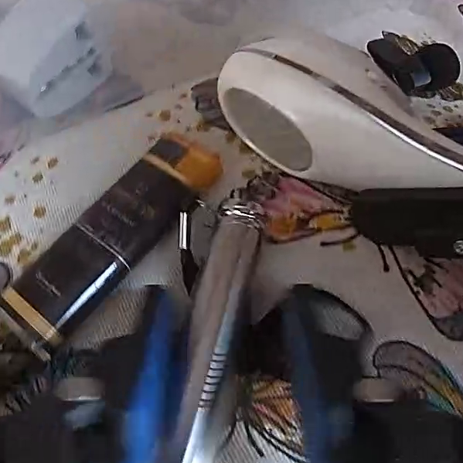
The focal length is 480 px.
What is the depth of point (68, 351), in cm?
11.5
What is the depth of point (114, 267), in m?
0.123
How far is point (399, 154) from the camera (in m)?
0.123
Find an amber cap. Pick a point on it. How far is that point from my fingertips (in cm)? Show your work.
Where the fingertips would meet: at (228, 305), depth ≈ 13.1 cm
Amber cap: at (190, 164), depth ≈ 14.4 cm
Forward = object depth − fingertip depth = 14.4 − 13.1 = 1.3 cm
Right of the fingertips ≈ -1.1 cm
Down from the fingertips ≈ -4.0 cm
Straight-line distance = √(forward² + right² + down²) = √(1.3² + (-1.1)² + (-4.0)²) = 4.3 cm
